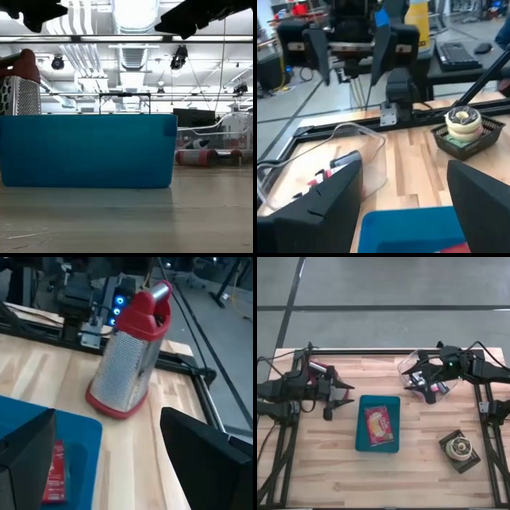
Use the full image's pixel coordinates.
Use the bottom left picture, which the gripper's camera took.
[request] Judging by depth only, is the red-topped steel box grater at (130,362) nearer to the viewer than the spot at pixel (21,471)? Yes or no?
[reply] no
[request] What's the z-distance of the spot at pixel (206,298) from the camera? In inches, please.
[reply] 166.5
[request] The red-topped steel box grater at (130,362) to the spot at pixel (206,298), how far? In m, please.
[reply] 4.318
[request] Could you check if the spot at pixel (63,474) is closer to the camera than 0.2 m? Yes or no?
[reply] no
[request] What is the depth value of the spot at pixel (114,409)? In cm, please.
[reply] 47.1
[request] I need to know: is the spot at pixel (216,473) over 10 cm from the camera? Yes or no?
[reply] no
